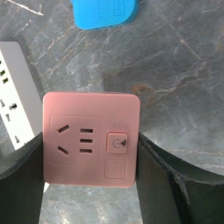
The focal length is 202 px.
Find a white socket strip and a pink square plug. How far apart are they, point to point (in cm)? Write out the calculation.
White socket strip: at (12, 88), depth ≈ 23.5 cm
Pink square plug: at (91, 120), depth ≈ 12.1 cm
Offset in the image plane ≈ 9.8 cm
Depth offset = 23.5 - 12.1 = 11.4 cm
Distance = sqrt(offset in the image plane^2 + depth offset^2) = sqrt(9.8^2 + 11.4^2) = 15.0 cm
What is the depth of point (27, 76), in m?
0.251
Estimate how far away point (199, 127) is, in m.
0.169
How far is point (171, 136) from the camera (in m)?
0.183
